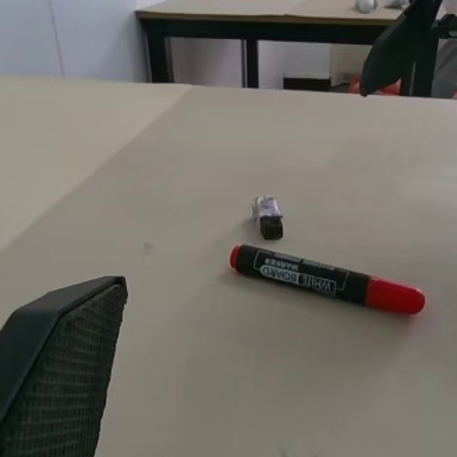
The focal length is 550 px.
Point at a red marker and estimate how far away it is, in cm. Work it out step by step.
Location: (358, 289)
Opposite edges: (230, 255), (424, 305)
Size in pixels = sqrt((424 - 230)^2 + (305 - 255)^2) = 200 px
Actual size: about 12.2 cm
Depth = focal length * actual size / size in pixels = 550 * 12.2 / 200 = 33.5 cm
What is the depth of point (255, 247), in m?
0.381
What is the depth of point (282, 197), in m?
0.450
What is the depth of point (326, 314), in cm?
31.7
